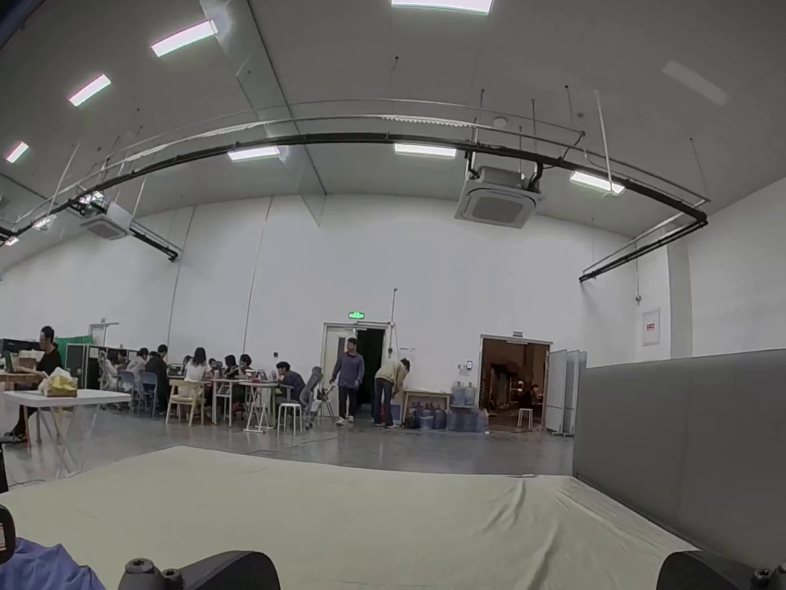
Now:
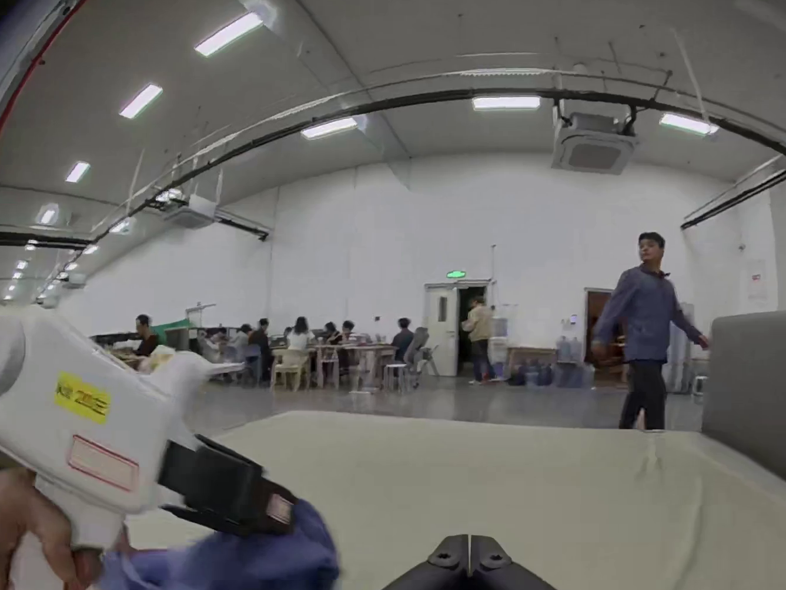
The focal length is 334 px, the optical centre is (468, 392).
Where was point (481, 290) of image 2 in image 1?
[380, 332]
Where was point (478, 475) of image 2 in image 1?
[337, 517]
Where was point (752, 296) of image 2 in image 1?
[646, 343]
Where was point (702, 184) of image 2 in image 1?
[604, 239]
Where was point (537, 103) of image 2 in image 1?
[453, 153]
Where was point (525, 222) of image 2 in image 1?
[428, 268]
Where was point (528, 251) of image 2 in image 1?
[428, 296]
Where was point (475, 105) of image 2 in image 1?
[395, 148]
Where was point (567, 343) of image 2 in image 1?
[462, 388]
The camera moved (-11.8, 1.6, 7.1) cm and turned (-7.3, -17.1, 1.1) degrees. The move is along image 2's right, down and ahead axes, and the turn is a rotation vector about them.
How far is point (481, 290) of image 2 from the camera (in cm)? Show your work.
Same point in image 1: (380, 332)
Lens distortion: small
Corrected for the turn = (380, 332) rotated by (7.3, 17.1, -1.1) degrees = (479, 290)
Shift in x = 479 - 481 = -2 px, too small to triangulate
Estimated depth ≈ 716.4 cm
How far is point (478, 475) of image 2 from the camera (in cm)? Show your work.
Same point in image 1: (337, 517)
Lens distortion: too large to triangulate
Estimated depth ≈ 88.6 cm
